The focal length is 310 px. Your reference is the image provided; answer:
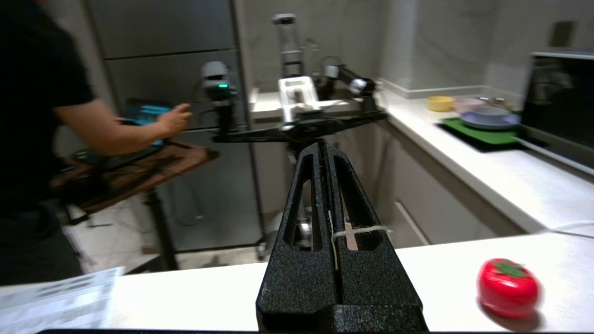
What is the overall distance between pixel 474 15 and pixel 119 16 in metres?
1.649

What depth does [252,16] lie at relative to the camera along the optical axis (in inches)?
76.44

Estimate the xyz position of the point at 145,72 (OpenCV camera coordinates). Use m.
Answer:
(-0.759, -0.473, 1.558)

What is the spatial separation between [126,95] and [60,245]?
0.996m

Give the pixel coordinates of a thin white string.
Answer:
[359,231]

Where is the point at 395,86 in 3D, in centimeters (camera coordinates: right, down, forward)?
(54.6, -44.5, 173.3)

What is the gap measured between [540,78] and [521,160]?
22.2cm

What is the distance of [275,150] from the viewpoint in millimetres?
1760

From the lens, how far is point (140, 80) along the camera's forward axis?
61.84 inches

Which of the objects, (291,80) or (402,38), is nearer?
(291,80)

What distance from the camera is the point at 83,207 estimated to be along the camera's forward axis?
89.3 centimetres

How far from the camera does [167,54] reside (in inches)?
60.24

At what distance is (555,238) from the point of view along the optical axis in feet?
1.855

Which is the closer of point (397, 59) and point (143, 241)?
point (397, 59)

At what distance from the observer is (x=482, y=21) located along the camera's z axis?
1.470 meters

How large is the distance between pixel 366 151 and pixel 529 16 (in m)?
0.920

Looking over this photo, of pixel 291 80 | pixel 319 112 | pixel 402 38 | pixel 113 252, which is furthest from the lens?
pixel 113 252

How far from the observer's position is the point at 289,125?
129.3 centimetres
